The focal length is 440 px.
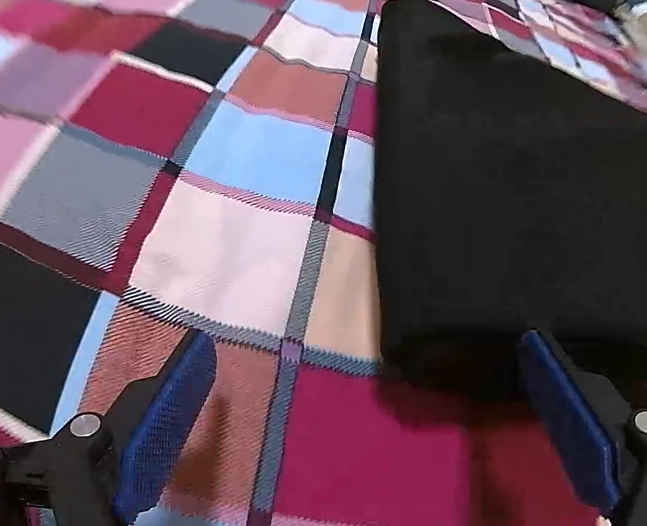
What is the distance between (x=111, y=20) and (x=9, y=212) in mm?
173

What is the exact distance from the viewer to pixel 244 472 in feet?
0.398

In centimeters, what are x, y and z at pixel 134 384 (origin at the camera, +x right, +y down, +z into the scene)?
(-4.2, 2.7, 8.9)

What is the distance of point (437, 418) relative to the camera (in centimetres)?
14.6

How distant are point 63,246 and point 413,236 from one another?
133mm

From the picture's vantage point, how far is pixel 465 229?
0.504ft

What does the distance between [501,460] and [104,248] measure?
166 mm

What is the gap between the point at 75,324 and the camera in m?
0.135

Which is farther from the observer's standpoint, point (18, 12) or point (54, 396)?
point (18, 12)

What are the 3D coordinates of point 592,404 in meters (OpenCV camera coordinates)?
(0.054, 0.031, 0.076)

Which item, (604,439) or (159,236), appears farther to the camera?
(159,236)

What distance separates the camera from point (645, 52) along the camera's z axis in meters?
0.587

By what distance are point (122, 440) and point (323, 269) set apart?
11.2cm

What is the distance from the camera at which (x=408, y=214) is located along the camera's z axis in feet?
0.519

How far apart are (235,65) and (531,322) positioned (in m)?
0.216

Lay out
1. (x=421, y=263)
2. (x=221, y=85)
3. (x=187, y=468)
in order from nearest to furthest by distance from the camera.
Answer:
(x=187, y=468) < (x=421, y=263) < (x=221, y=85)

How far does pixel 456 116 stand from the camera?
0.193 meters

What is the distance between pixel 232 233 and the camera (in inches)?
6.84

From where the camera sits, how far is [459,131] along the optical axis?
0.608 ft

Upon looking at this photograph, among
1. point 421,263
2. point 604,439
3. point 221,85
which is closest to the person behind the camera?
point 604,439

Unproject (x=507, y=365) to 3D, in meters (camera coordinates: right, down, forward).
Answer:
(0.061, 0.036, 0.138)

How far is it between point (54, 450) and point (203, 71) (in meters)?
0.223

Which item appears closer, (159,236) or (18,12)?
(159,236)
